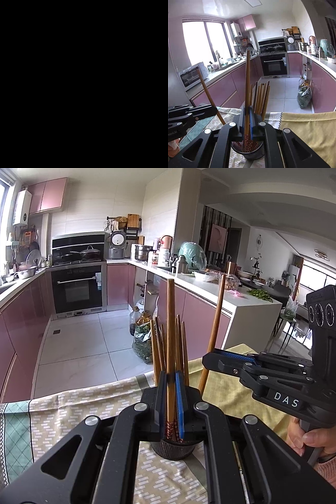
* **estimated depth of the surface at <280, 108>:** 126.8 centimeters
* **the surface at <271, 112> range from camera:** 32.1 centimeters
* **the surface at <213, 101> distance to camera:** 86.2 centimeters
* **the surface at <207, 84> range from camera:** 79.9 centimeters
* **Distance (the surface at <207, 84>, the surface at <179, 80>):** 37.6 centimeters
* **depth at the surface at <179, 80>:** 43.4 centimeters
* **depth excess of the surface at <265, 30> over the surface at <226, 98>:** 119.1 centimeters
